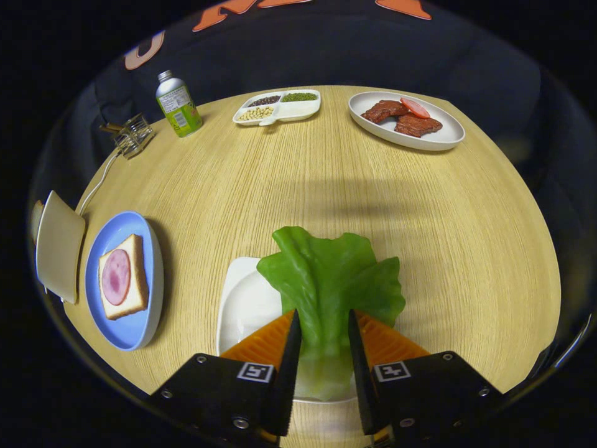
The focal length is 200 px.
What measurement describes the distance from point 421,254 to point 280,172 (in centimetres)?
18.7

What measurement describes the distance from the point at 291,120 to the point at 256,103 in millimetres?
138

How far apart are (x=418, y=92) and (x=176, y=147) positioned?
2.056 ft

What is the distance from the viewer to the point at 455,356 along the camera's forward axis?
0.166 feet

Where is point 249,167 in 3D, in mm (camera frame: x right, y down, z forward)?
(-65, -85, 253)

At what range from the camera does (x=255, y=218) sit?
0.209 metres

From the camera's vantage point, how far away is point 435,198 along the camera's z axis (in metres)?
0.189

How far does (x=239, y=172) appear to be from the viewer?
9.90 inches

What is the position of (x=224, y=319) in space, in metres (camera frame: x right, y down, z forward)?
(-0.065, 0.090, 0.146)

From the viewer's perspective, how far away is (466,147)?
22.5cm

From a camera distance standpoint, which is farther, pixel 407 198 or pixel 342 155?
pixel 342 155

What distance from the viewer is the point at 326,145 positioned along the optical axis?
0.253 m

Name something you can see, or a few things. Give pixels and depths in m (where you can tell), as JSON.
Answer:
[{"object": "white tray", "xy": [242, 298], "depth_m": 0.157}, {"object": "divided white dish", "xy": [298, 111], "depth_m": 0.292}, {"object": "green bottle", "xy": [179, 105]}, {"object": "blue plate", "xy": [124, 336]}, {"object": "bench", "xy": [420, 198], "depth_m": 0.191}, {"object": "small wire holder", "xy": [133, 133]}]

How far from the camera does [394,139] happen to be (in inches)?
8.52

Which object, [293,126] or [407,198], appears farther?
[293,126]

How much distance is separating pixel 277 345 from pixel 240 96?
60.5cm

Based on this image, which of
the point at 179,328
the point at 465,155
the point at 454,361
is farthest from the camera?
the point at 465,155

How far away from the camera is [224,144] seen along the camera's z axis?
11.71 inches
